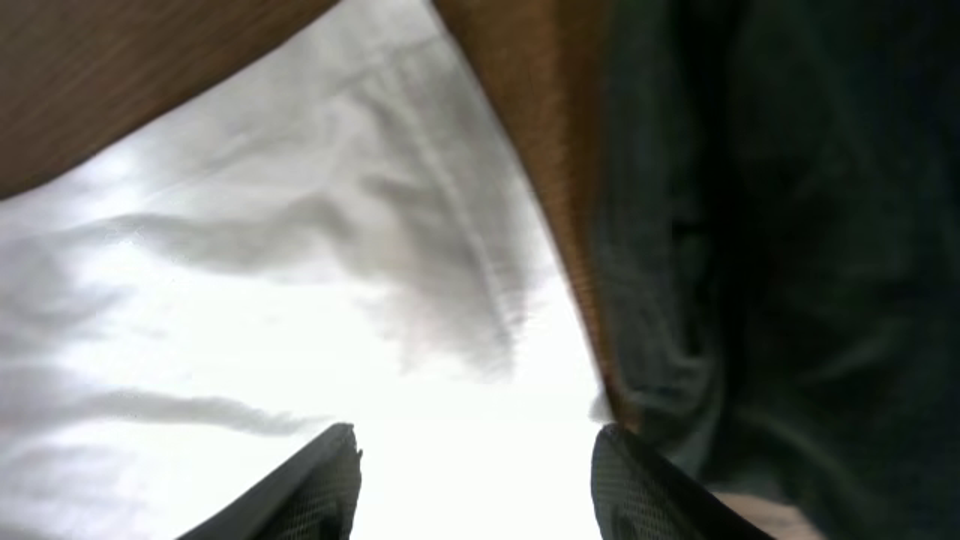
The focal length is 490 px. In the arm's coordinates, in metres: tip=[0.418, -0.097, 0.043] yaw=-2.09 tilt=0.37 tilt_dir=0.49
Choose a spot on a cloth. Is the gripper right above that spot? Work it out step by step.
Cloth: pixel (281, 275)
Spot straight below the gripper: (529, 350)
Error right in the picture ~ -0.085 m
Error up in the picture ~ 0.016 m
Picture right, in the arm's axes = (cos(yaw), sin(yaw)) = (cos(-2.09), sin(-2.09)) = (-0.496, -0.868)
Picture up, in the arm's axes = (-sin(yaw), cos(yaw)) = (0.868, -0.496)
Move = error right * picture right + error up * picture up = -0.085 * (-0.496, -0.868) + 0.016 * (0.868, -0.496) = (0.056, 0.066) m
Goal = tip + move = (0.418, -0.097) + (0.056, 0.066) = (0.474, -0.031) m
Distance to move = sqrt(0.056**2 + 0.066**2) = 0.087 m
Lined up (within 0.02 m)? 0.087 >= 0.02, so no
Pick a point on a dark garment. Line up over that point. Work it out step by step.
Dark garment: pixel (777, 230)
Spot straight below the gripper: (529, 350)
Error right in the picture ~ 0.058 m
Error up in the picture ~ 0.039 m
Picture right, in the arm's axes = (cos(yaw), sin(yaw)) = (cos(-2.09), sin(-2.09)) = (-0.496, -0.868)
Picture up, in the arm's axes = (-sin(yaw), cos(yaw)) = (0.868, -0.496)
Move = error right * picture right + error up * picture up = 0.058 * (-0.496, -0.868) + 0.039 * (0.868, -0.496) = (0.005, -0.070) m
Goal = tip + move = (0.418, -0.097) + (0.005, -0.070) = (0.423, -0.167) m
Distance to move = sqrt(0.005**2 + (-0.070)**2) = 0.070 m
Lined up already (within 0.02 m)? 0.070 >= 0.02, so no
